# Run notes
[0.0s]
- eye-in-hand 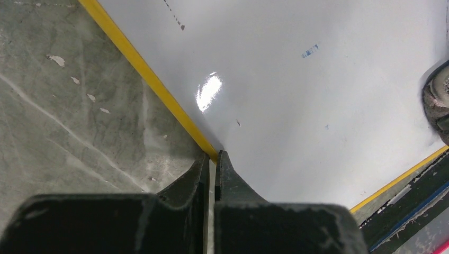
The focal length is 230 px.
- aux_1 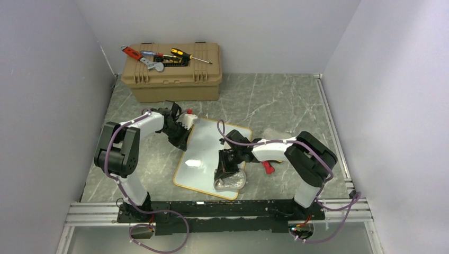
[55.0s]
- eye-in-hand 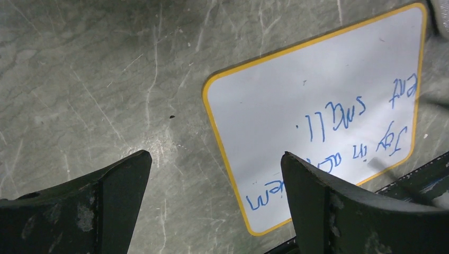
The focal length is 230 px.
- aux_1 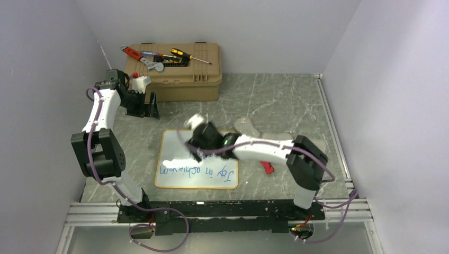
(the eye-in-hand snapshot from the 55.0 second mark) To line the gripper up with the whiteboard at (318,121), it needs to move 14 cm right.
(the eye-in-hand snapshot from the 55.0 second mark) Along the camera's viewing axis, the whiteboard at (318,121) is 34 cm out.
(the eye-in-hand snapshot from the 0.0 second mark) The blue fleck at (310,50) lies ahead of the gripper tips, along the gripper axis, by 4 cm.
